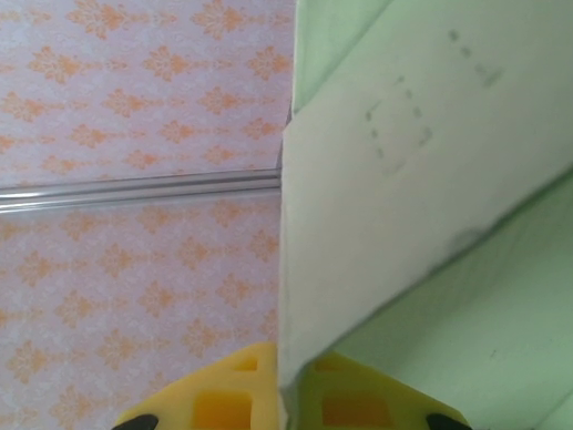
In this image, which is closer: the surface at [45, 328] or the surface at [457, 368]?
surface at [457, 368]
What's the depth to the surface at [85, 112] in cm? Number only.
57.5
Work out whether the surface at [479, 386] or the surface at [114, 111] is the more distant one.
surface at [114, 111]
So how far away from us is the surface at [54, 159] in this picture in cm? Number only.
66.0
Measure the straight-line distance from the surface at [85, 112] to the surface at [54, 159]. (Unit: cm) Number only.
13.2
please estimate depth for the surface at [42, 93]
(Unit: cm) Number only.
52.9
